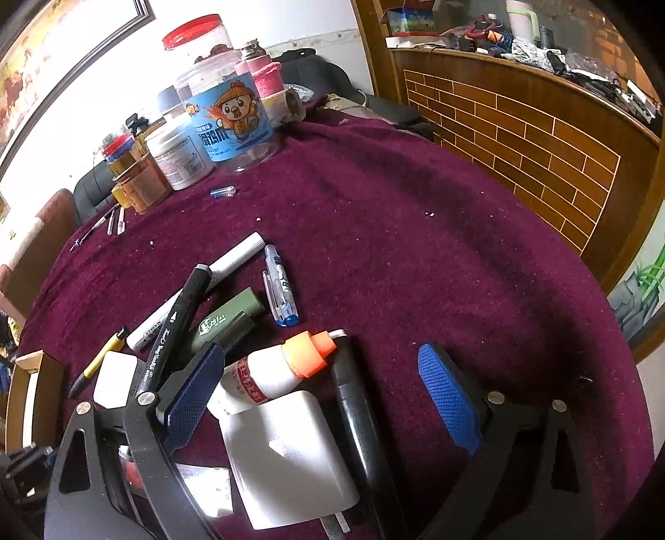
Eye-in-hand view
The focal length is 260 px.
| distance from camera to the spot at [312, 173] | 25.1 cm. |
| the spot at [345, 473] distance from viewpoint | 7.5 cm. |
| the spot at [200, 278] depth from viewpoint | 16.3 cm. |
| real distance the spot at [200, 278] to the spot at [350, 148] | 19.4 cm. |
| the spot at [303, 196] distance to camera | 23.3 cm. |
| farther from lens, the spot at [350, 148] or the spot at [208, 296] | The spot at [350, 148]. |
